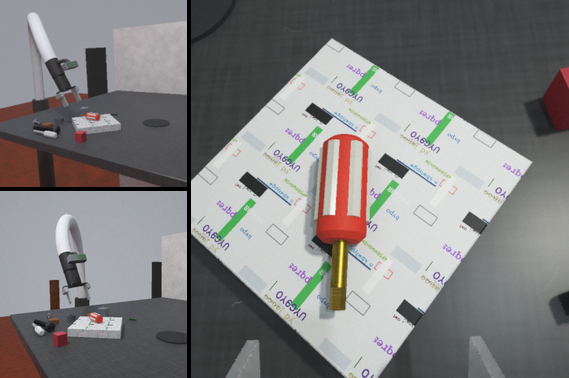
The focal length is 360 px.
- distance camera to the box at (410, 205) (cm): 19.3
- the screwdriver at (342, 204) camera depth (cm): 16.9
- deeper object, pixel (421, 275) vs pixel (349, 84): pixel (349, 84)
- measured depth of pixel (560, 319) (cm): 19.2
